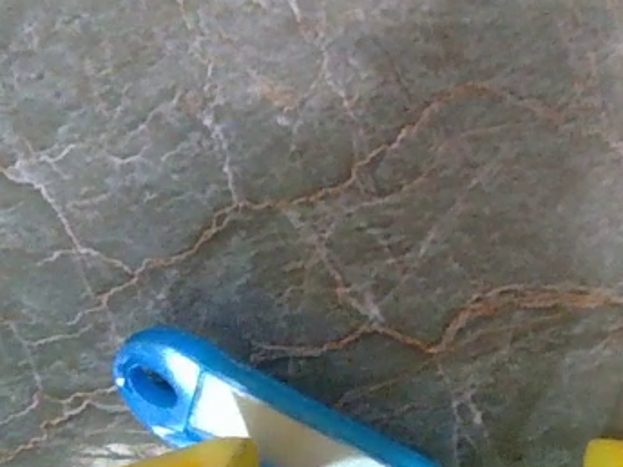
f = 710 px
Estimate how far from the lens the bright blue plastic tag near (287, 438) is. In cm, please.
9.2
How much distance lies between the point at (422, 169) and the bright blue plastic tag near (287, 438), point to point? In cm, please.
3.8
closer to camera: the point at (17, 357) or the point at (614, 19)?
point at (614, 19)
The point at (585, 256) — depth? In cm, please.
8.4
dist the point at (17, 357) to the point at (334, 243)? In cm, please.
4.8
